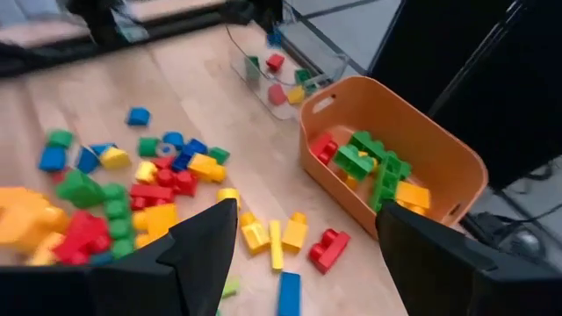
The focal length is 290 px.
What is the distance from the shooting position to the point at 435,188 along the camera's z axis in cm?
48.8

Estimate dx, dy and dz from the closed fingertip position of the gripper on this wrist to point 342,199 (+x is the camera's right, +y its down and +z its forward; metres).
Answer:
(0.087, 0.047, 0.357)

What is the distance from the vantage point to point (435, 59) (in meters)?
1.418

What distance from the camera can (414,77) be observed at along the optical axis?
5.162 feet

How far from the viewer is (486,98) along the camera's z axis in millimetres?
1306

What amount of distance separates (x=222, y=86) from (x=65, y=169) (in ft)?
1.084

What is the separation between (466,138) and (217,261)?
1.722 metres

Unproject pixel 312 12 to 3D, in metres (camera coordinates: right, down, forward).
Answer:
(0.253, -1.244, 2.393)

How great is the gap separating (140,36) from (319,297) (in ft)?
2.182

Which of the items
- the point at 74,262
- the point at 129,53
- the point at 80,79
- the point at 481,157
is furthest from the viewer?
the point at 481,157

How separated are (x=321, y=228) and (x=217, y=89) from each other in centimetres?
37.0

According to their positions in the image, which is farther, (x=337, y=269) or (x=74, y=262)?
(x=337, y=269)

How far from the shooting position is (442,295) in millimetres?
69

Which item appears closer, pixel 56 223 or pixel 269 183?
pixel 56 223

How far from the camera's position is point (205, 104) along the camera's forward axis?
1.934 feet

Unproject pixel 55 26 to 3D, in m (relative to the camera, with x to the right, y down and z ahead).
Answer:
(-0.533, -0.313, 0.661)

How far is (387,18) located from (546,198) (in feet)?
5.892

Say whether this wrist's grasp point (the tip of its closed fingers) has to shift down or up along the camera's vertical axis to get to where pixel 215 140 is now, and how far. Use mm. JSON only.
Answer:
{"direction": "up", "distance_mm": 54}

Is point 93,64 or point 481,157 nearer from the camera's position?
point 93,64

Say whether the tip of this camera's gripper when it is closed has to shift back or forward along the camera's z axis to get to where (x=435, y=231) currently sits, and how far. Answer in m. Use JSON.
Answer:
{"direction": "back", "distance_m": 0.032}

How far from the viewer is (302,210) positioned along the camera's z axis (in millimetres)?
482

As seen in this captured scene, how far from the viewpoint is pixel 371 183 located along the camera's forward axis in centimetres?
51.5

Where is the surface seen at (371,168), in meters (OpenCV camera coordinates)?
(0.147, 0.016, 0.471)

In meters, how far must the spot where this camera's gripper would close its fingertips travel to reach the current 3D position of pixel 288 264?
0.349

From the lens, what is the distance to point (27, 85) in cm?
56.0

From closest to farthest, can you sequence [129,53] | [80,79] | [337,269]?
[337,269]
[80,79]
[129,53]

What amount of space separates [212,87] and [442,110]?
1.309m
